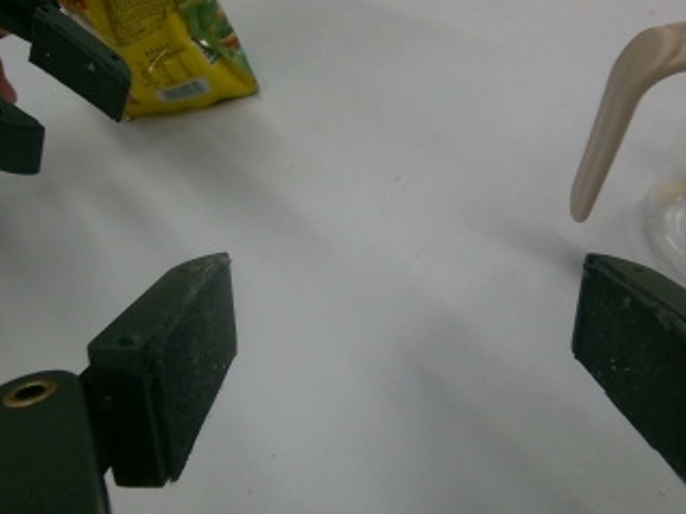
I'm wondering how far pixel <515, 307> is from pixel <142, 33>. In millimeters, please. approximately 243 mm
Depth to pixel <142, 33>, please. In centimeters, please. approximately 26.2 cm
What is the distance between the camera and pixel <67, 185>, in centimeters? approximately 29.2 cm
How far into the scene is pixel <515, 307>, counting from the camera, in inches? approximately 6.9 in
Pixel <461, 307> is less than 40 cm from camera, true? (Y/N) Y
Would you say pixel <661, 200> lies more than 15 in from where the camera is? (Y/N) N
